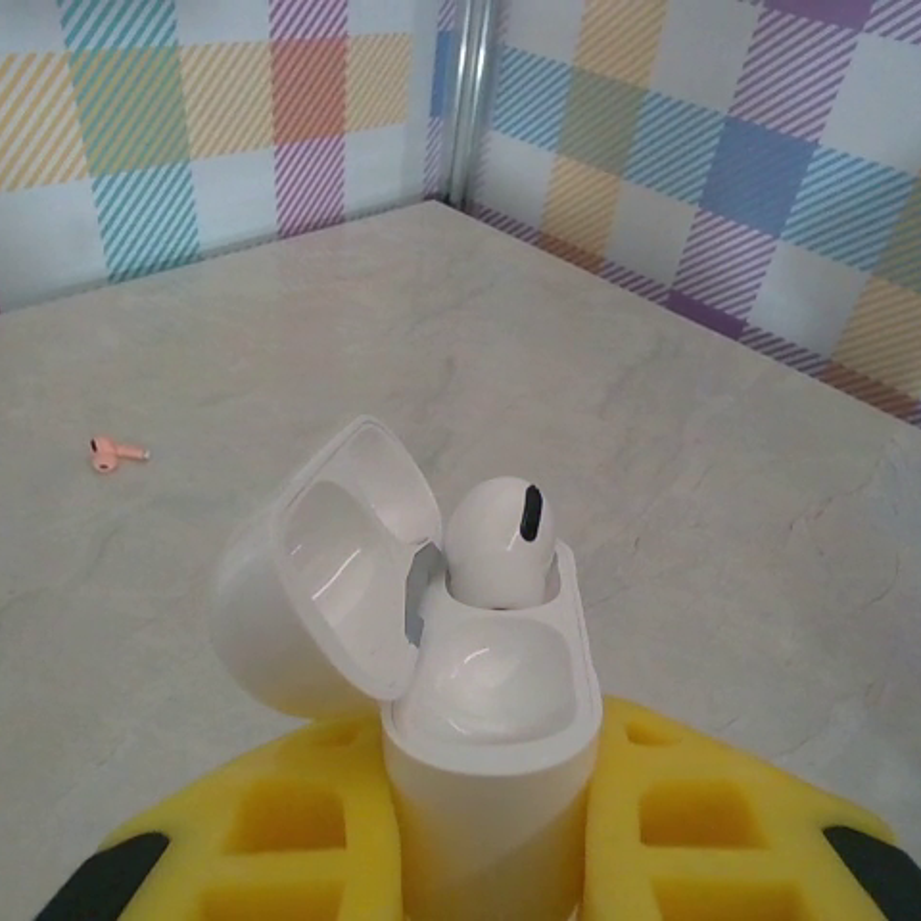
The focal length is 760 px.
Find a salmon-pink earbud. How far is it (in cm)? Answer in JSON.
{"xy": [106, 451], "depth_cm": 43.7}
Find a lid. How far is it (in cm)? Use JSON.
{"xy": [286, 622], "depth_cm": 6.2}
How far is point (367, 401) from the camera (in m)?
0.533
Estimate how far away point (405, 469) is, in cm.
11.0
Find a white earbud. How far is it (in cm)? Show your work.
Pixel: (503, 528)
Edges: (444, 543), (553, 543)
Span in pixels = 553 - 444 = 109 px
Physical span ~ 1.4 cm
Distance from the camera = focal length * physical span / span in pixels = 760 * 1.4 / 109 = 9.8 cm
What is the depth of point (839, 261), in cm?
68.3
